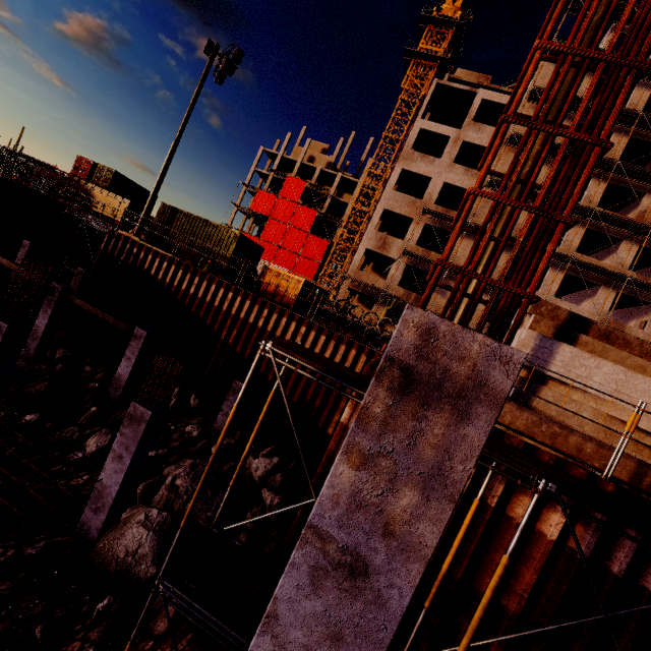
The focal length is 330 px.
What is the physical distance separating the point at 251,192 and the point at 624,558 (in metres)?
65.5

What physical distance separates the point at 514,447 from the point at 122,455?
8.36 metres

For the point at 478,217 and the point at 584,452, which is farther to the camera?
the point at 478,217

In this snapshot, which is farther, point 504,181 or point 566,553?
point 566,553

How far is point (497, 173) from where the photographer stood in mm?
2107

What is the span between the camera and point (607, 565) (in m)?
5.16

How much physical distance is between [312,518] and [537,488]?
11.8ft

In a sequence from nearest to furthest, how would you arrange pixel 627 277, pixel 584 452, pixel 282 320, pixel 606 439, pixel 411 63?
1. pixel 584 452
2. pixel 606 439
3. pixel 282 320
4. pixel 627 277
5. pixel 411 63

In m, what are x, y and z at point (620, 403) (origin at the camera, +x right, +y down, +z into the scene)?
(7.24, 1.91, 7.98)

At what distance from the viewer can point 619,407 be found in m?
8.02

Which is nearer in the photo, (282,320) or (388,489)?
(388,489)

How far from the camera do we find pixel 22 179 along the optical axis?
101 feet

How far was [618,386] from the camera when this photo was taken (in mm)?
8008

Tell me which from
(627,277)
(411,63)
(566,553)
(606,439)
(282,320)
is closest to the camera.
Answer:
(566,553)

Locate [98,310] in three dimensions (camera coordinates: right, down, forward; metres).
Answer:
(-10.13, -0.66, 14.51)

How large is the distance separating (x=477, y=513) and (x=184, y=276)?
611 inches

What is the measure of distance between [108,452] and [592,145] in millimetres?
13648

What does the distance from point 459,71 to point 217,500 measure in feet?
157

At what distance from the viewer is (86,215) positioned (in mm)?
25672

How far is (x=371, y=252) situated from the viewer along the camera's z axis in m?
33.4

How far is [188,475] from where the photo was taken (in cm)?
976

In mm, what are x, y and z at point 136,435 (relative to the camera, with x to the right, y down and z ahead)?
(-4447, 2601, 7672)

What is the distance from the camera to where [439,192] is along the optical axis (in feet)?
106
